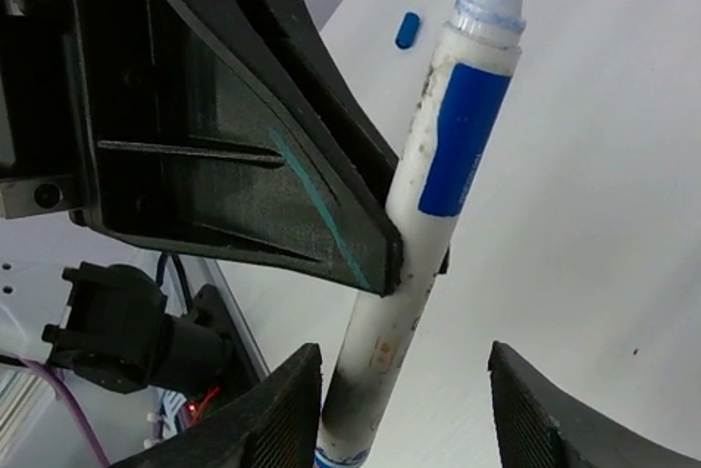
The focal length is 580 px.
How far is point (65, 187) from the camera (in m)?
0.141
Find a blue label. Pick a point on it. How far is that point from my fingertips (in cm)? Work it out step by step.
Where the fingertips would meet: at (405, 360), depth ≈ 14.9 cm
Blue label: at (476, 93), depth ≈ 9.8 cm
Forward = object depth − fingertip depth = 9.8 − 14.9 = -5.1 cm
Right of the fingertips ≈ 1.3 cm
Down from the fingertips ≈ -5.3 cm
Total distance = √(forward² + right² + down²) = √((-5.1)² + 1.3² + (-5.3)²) = 7.5 cm
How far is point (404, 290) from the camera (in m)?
0.119
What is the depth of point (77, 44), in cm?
12.7
